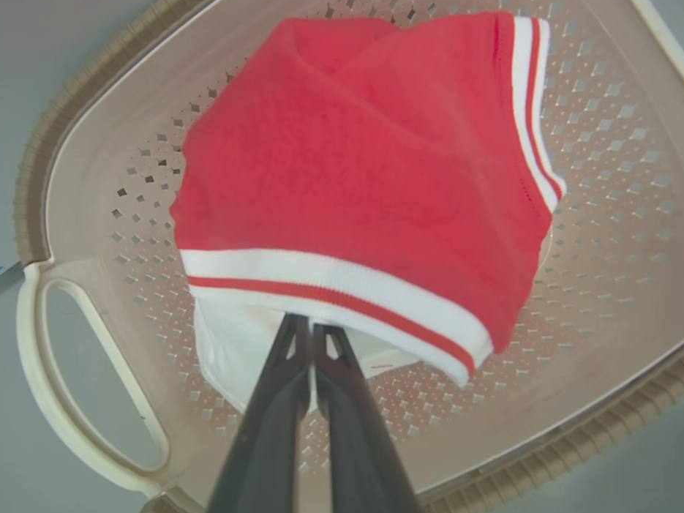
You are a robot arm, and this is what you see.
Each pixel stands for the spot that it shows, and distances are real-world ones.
Point (116, 99) lies at a distance from point (175, 104) of about 30 mm.
The camera's distance to point (190, 436) comes out to 164 mm.
From the viewpoint of this photo, point (175, 104) is 170 mm away.
The segment joining point (99, 192) and point (17, 33) has a length of 82 mm.
The photo places point (140, 47) at a depth of 135 mm.
Depth comparison of point (116, 99) and point (99, 192): the farther is point (99, 192).
From where the picture was taken, point (17, 33) is about 151 mm away.
The range from the camera to point (100, 89) is 135 mm.
